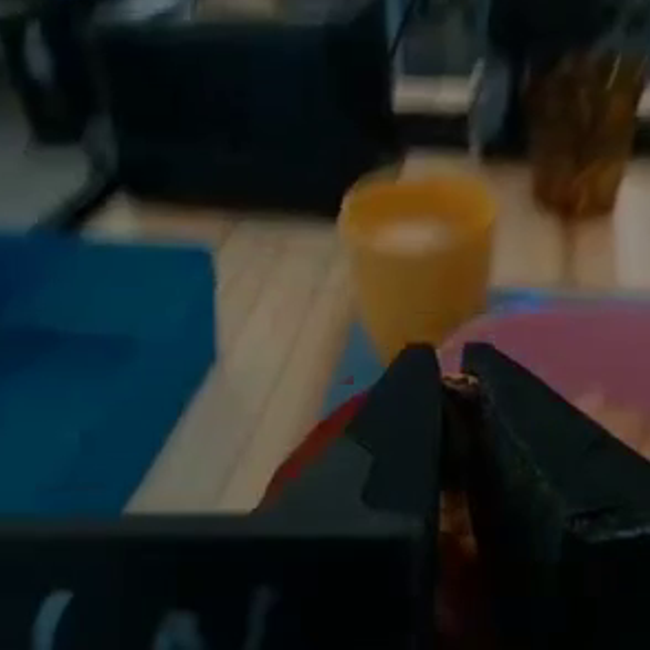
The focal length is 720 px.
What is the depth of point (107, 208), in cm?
62.7
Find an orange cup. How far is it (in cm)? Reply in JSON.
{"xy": [421, 219], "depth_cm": 39.7}
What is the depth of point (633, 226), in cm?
54.6
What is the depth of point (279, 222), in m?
0.589
